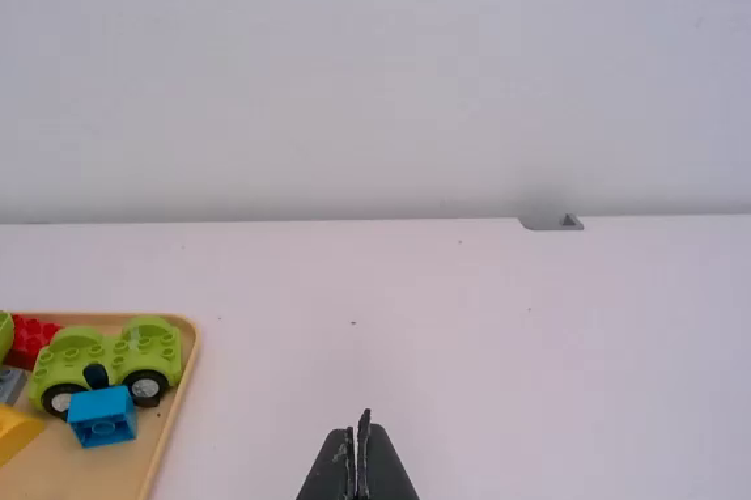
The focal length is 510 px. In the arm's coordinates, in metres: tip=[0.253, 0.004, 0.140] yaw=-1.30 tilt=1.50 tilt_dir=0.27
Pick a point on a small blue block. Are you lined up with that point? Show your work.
Small blue block: at (101, 415)
Going straight down, the gripper lands: below the image
Error right in the image ≈ -0.141 m
Error up in the image ≈ 0.150 m
Image right, in the arm's axes = (cos(yaw), sin(yaw)) = (cos(-1.30), sin(-1.30)) = (0.267, -0.964)
Image up, in the arm's axes = (-sin(yaw), cos(yaw)) = (0.964, 0.267)
Move = error right × image right + error up × image up = -0.141 × (0.267, -0.964) + 0.150 × (0.964, 0.267) = (0.107, 0.176) m
New position = tip + move = (0.253, 0.004) + (0.107, 0.176) = (0.360, 0.180) m
Distance to move = √(0.107² + 0.176²) = 0.206 m
Lined up (within 0.02 m)? 0.206 ≥ 0.02, so no
